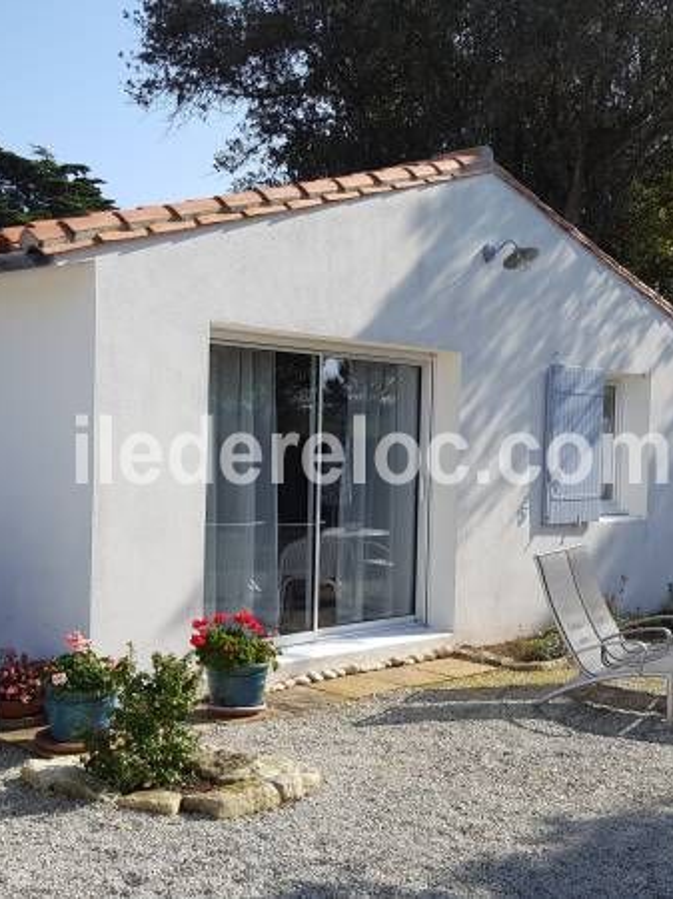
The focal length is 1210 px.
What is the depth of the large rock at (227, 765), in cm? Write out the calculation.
Opposite edges: (196, 767), (258, 767)
Physical size ≈ 29.8 cm
Apparent size = 258 − 196 = 62 px
Depth = focal length × physical size ÷ apparent size = 1210 × 29.8 ÷ 62 = 581.6 cm
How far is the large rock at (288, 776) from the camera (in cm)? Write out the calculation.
Opposite edges: (255, 766), (321, 784)
Physical size ≈ 33.0 cm
Apparent size = √((321 − 255)² + (784 − 766)²) = 68 px
Depth = focal length × physical size ÷ apparent size = 1210 × 33.0 ÷ 68 = 587.2 cm
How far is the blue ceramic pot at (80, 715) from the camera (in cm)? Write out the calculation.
Opposite edges: (44, 707), (115, 707)
Physical size ≈ 36.7 cm
Apparent size = 115 − 44 = 71 px
Depth = focal length × physical size ÷ apparent size = 1210 × 36.7 ÷ 71 = 625.5 cm
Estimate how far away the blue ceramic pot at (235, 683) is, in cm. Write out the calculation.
Opposite edges: (207, 686), (268, 686)
Physical size ≈ 36.4 cm
Apparent size = 268 − 207 = 61 px
Depth = focal length × physical size ÷ apparent size = 1210 × 36.4 ÷ 61 = 722.0 cm
